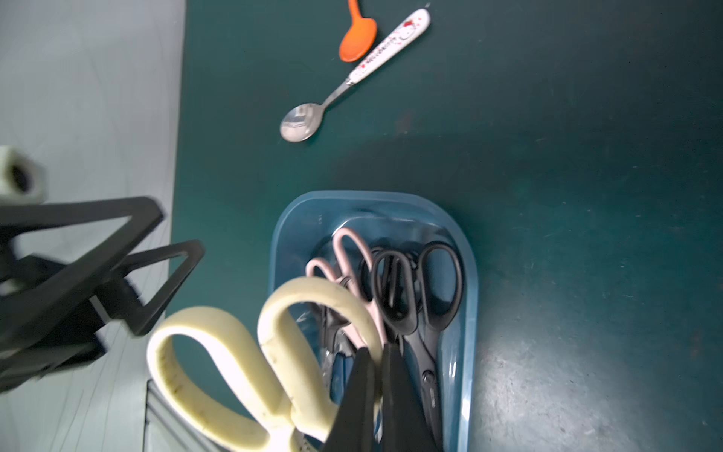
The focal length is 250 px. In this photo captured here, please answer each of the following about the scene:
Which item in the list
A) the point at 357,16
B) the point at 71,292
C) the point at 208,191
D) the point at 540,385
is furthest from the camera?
the point at 208,191

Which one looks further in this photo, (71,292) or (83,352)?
(83,352)

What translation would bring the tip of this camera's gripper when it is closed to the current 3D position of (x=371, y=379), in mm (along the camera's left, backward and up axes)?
(-2, 16, 5)

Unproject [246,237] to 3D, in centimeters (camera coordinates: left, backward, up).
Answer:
(14.9, -32.7, -1.5)

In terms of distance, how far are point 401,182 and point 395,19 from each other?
0.464ft

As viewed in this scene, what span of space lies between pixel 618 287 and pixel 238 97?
42.3 centimetres

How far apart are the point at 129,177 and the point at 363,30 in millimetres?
426

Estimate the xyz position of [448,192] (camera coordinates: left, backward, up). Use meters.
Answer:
(-0.071, -0.208, 0.024)

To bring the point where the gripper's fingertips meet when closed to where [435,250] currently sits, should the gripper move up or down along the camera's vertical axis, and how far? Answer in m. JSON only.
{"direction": "up", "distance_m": 0.031}

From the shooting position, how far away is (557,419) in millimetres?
171

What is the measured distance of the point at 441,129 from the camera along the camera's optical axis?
0.21 meters

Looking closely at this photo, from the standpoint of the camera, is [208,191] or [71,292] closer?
[71,292]

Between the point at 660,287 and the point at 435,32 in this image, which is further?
the point at 435,32

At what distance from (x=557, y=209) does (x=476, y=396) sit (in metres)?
0.14

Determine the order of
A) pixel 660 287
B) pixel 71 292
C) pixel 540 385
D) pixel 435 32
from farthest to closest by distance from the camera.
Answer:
pixel 435 32, pixel 540 385, pixel 660 287, pixel 71 292

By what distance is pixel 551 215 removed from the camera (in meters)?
0.17

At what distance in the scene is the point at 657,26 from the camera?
0.15 m

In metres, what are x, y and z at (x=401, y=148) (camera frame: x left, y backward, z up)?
(-0.035, -0.228, 0.064)

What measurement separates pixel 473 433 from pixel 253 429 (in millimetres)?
170

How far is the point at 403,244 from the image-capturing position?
216 mm

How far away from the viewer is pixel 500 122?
19.1 centimetres

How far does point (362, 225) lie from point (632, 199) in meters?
0.18

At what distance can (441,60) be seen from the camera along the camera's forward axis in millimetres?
213

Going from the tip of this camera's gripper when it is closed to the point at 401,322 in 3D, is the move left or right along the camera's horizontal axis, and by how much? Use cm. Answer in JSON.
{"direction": "right", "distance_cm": 3.1}

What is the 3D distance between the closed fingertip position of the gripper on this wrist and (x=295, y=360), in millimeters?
25

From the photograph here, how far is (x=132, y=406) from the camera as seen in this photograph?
17.55 inches

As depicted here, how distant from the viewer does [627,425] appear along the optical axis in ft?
0.51
